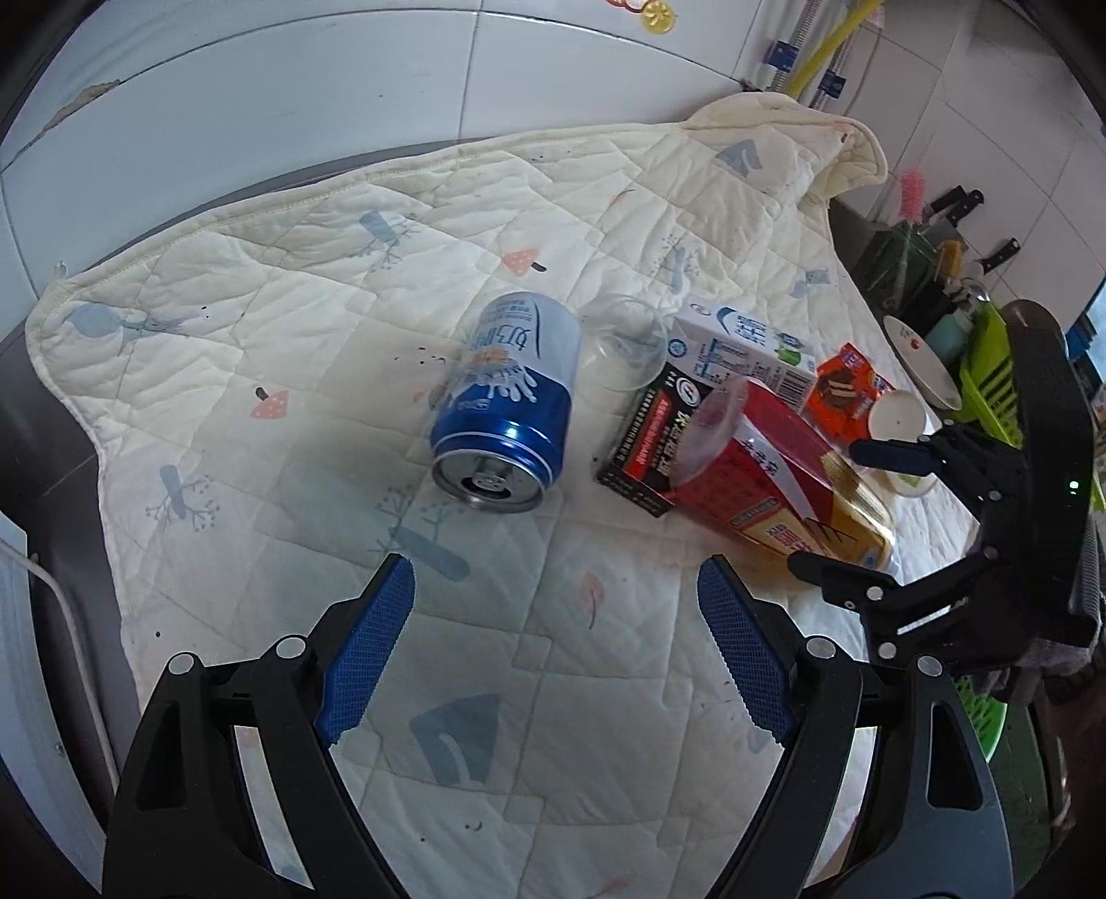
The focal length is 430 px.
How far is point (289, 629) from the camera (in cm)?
15.8
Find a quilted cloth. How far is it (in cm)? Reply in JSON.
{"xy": [558, 735], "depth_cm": 16.2}
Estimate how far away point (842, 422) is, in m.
0.29
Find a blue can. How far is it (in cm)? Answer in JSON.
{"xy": [501, 429], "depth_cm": 17.9}
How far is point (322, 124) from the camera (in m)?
0.18
